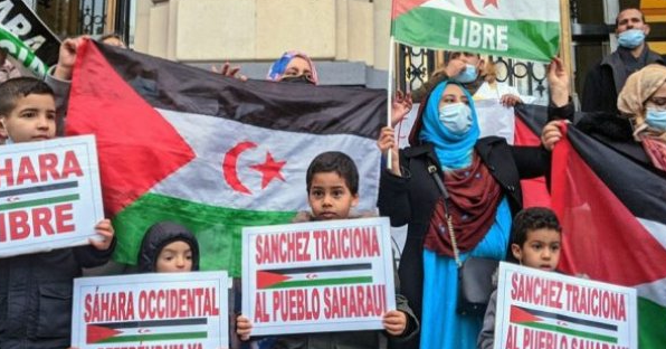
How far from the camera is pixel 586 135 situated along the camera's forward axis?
14.6 ft

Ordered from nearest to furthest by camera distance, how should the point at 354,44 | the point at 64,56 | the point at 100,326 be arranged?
1. the point at 100,326
2. the point at 64,56
3. the point at 354,44

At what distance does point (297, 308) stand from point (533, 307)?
976 millimetres

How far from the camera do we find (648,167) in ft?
14.6

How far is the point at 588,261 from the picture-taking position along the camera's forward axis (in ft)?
14.2

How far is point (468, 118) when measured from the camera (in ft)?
13.6

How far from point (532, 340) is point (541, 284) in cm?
23

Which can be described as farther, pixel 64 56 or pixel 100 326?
pixel 64 56

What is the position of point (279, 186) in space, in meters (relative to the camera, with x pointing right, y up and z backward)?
(-0.27, -0.06, -4.56)

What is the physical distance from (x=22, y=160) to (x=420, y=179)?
5.71ft

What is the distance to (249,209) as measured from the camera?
14.8 feet

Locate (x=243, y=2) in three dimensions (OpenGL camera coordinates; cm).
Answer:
(-76, 146, -749)

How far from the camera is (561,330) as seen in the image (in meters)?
3.73

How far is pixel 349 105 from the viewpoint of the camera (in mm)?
4714

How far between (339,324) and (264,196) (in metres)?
1.06

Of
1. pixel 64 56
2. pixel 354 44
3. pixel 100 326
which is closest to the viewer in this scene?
pixel 100 326

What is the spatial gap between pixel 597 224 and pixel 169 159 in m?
2.13

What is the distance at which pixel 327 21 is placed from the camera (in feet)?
24.3

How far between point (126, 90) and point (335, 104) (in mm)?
1087

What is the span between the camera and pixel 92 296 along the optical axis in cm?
370

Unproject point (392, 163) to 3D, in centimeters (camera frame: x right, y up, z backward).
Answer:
(27, 5, -404)

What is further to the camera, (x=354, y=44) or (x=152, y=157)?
(x=354, y=44)
